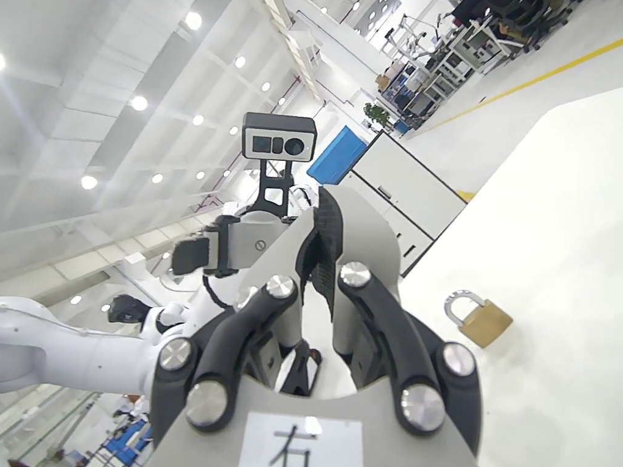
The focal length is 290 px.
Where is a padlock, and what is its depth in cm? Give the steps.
Location: (486, 321)
Endpoints: (461, 331), (487, 300)
Size in pixels = √((487 − 461)² + (331 − 300)²) = 40 px
Actual size ≈ 4.2 cm
Distance from the camera = focal length × actual size / size in pixels = 290 × 4.2 / 40 = 30.4 cm
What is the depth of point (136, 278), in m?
5.219
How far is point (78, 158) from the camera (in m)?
3.594
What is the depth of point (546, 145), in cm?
43.0
